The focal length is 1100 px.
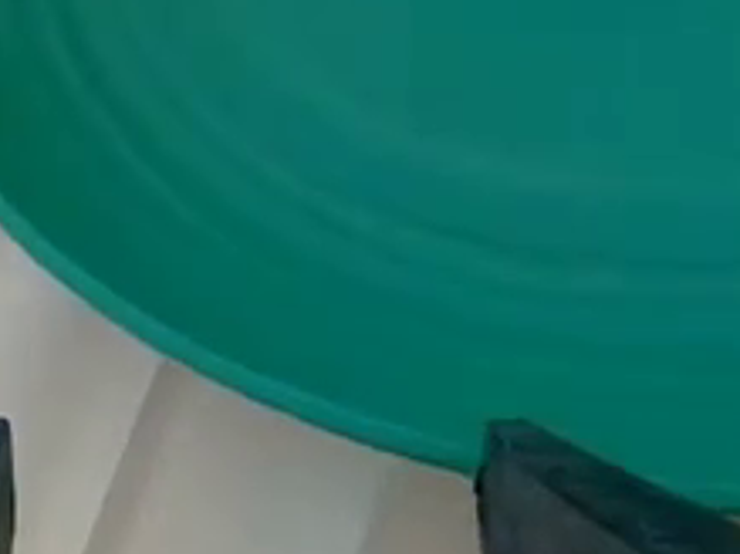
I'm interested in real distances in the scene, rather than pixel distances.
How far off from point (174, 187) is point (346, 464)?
5.5cm

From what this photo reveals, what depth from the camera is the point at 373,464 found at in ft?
0.613

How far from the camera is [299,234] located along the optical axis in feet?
0.582

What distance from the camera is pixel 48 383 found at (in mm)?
204

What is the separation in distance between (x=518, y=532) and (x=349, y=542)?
8.8 centimetres

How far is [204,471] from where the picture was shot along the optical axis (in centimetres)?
19.2

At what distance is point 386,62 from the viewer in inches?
7.69

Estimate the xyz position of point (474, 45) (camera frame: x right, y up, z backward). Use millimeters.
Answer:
(17, 39, -194)

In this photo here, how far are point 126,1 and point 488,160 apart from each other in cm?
7.4

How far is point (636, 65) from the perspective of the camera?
0.187 meters

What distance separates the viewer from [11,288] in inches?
8.41

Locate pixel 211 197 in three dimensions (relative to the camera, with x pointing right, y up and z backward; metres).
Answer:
(-0.027, 0.013, -0.180)

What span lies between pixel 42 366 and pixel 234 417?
0.136ft

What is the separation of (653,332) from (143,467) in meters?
0.089

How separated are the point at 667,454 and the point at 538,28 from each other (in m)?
0.082

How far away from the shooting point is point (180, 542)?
0.618ft

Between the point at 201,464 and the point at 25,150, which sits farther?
the point at 201,464

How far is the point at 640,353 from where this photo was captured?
161mm

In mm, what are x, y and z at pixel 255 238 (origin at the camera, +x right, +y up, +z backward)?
(-19, 6, -175)
